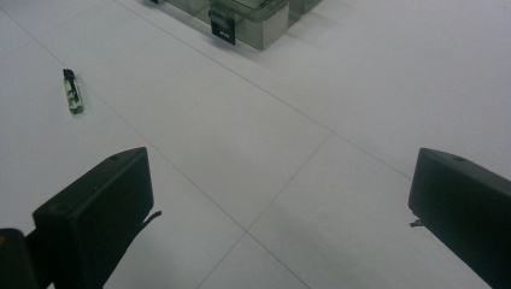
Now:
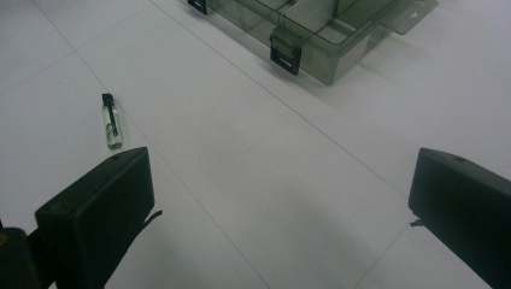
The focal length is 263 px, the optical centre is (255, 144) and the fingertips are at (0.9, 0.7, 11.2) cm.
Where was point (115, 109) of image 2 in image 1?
[76, 82]
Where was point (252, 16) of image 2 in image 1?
[197, 1]
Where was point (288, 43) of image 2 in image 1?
[222, 15]
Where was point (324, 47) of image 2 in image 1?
[250, 14]
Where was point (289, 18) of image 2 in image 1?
out of view
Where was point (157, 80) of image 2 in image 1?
[114, 57]
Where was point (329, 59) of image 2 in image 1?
[255, 24]
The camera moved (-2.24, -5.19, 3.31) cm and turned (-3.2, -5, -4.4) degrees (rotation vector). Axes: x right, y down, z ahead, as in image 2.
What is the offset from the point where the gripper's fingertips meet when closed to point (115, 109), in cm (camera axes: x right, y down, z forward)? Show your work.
In image 1: (76, 82)
Lens distortion: small
With the camera's turn undone = (76, 82) rotated by (3.2, 5, 4.4) degrees = (111, 58)
Shift in y = 58 - 109 = -51 px
Pixels from centre = 58 - 144 = -86 px
Depth = (focal length * move down - pixels from centre * move ahead) / shift = (263 * (-5.19) - (-86) * 3.31) / (-51) = (-1364.97 - (-284.66)) / (-51) = -1080.31 / (-51) = 21.2 cm
Right of the camera = (x - centre x) * depth / focal length = (115 - 255) * 21.2 / 263 = -11.3 cm
Down from the camera = (y - centre y) * depth / focal length = (109 - 144) * 21.2 / 263 = -2.8 cm
Offset = (right, down, depth) - fingertips = (-11.3, -2.8, 21.2) - (0.9, 0.7, 11.2) = (-12.2, -3.5, 10.0) cm
Between the fingers? no
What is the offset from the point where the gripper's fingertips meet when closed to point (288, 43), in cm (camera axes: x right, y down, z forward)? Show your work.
In image 1: (222, 15)
Lens distortion: small
With the camera's turn undone = (222, 15) rotated by (3.2, 5, 4.4) degrees = (255, -4)
Shift in y = -4 - 43 = -47 px
Pixels from centre = -4 - 144 = -148 px
Depth = (focal length * move down - pixels from centre * move ahead) / shift = (263 * (-5.19) - (-148) * 3.31) / (-47) = (-1364.97 - (-489.88)) / (-47) = -875.09 / (-47) = 18.6 cm
Right of the camera = (x - centre x) * depth / focal length = (288 - 255) * 18.6 / 263 = 2.3 cm
Down from the camera = (y - centre y) * depth / focal length = (43 - 144) * 18.6 / 263 = -7.1 cm
Offset = (right, down, depth) - fingertips = (2.3, -7.1, 18.6) - (0.9, 0.7, 11.2) = (1.4, -7.8, 7.4) cm
Between the fingers? no
